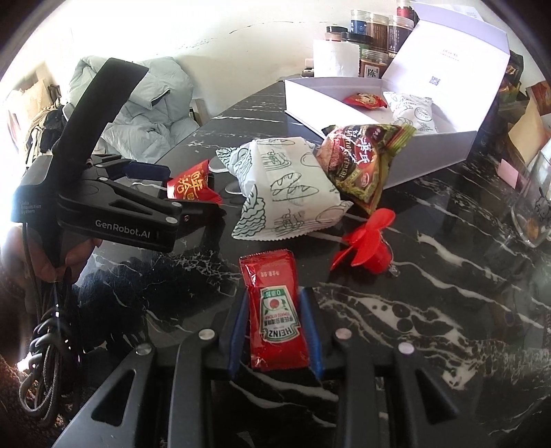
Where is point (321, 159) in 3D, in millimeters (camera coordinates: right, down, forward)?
(42, -70, 175)

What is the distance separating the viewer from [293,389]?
0.099 m

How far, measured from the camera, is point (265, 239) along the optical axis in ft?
0.454

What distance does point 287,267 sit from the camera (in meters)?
0.133

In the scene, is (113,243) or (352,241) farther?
(113,243)

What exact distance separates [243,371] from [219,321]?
1.96 inches

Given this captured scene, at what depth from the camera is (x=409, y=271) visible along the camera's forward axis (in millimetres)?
134

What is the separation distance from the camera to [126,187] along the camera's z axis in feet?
0.360

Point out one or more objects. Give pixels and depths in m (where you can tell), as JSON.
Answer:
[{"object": "red Heinz ketchup sachet", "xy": [276, 310], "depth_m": 0.113}, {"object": "paper roll", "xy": [336, 59]}, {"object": "red plastic propeller", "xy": [368, 245], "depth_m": 0.111}, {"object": "white bread packet", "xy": [286, 186], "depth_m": 0.129}, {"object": "brown cereal packet", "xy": [362, 159], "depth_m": 0.150}, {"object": "open white box", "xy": [430, 148], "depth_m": 0.162}]

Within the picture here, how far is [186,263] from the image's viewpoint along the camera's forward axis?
0.511ft

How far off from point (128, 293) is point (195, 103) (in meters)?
0.935

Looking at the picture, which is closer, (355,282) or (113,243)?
(355,282)

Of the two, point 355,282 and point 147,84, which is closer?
point 355,282

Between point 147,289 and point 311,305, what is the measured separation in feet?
0.420

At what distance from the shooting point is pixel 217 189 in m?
0.204

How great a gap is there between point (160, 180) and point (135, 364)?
8.59 inches

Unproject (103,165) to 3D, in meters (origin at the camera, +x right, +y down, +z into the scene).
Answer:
(-0.147, -0.063, 0.131)

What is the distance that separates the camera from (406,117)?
8.70 inches
